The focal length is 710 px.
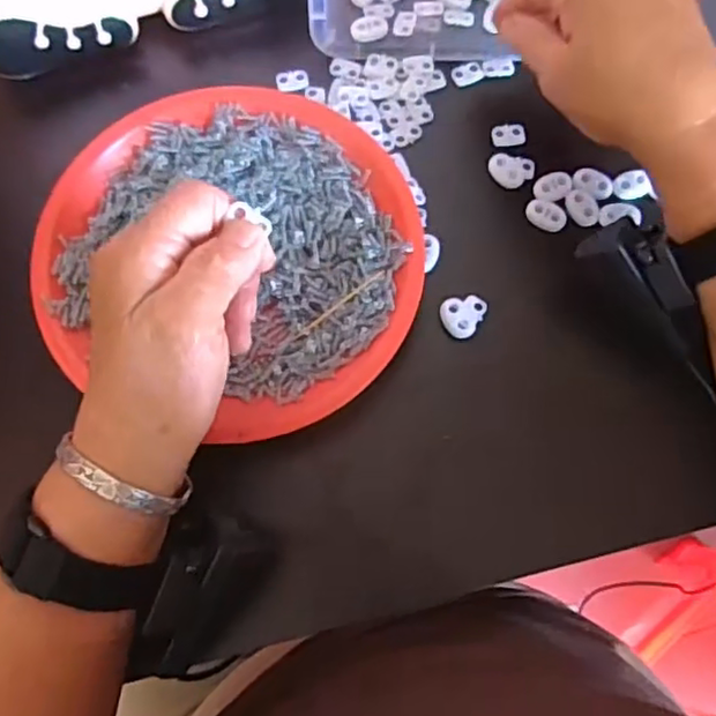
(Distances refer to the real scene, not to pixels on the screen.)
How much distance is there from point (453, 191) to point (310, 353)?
13.2 cm

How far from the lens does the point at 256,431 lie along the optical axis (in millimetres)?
344

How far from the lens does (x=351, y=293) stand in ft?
1.21

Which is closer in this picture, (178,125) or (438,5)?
(178,125)

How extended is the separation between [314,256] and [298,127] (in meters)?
0.07

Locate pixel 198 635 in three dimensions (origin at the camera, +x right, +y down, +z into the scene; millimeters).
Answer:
(-68, 119, 303)

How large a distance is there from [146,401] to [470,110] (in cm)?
27.7

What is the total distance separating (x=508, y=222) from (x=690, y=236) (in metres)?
0.10

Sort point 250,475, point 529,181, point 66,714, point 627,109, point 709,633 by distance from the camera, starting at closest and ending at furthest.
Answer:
1. point 66,714
2. point 627,109
3. point 250,475
4. point 529,181
5. point 709,633

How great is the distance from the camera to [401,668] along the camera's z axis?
322mm

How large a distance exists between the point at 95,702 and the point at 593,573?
95.0cm

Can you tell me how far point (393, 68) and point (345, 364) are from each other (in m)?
0.19

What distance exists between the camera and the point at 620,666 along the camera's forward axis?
39.7 cm

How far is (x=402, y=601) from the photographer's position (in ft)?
1.24

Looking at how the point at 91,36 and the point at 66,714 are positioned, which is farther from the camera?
the point at 91,36

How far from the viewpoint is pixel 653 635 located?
898mm

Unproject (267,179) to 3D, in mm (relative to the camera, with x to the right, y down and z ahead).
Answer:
(-50, -99, 391)

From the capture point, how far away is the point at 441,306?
38.1cm

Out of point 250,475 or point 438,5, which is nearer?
point 250,475

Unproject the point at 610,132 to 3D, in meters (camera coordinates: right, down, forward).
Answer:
(0.120, -0.107, 0.337)

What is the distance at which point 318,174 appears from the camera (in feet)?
1.28

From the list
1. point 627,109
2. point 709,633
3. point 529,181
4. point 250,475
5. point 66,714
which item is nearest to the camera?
point 66,714

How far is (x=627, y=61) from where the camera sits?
0.32 m
